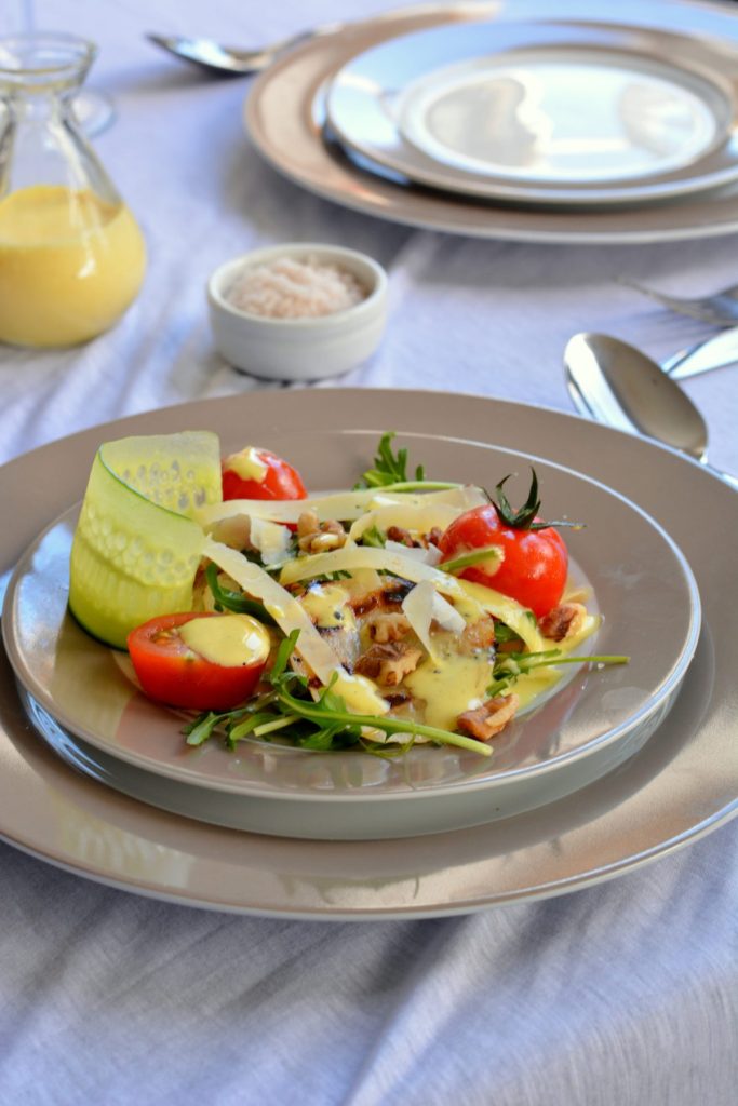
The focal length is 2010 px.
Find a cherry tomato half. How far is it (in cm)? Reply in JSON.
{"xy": [193, 669], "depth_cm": 55.4}
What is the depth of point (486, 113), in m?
0.970
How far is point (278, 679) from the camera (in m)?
0.560
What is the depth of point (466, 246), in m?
0.907
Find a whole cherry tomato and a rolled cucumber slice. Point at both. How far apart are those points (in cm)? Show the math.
Whole cherry tomato: at (518, 548), depth ≈ 59.7 cm
Rolled cucumber slice: at (142, 530), depth ≈ 58.3 cm
Difference across the image ≈ 11.0 cm
Depth difference = 59.7 - 58.3 = 1.4 cm
Straight-line distance = √(difference across the image² + depth difference²) = √(11.0² + 1.4²) = 11.1 cm
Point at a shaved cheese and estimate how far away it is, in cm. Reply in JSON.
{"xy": [336, 504], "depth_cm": 63.2}
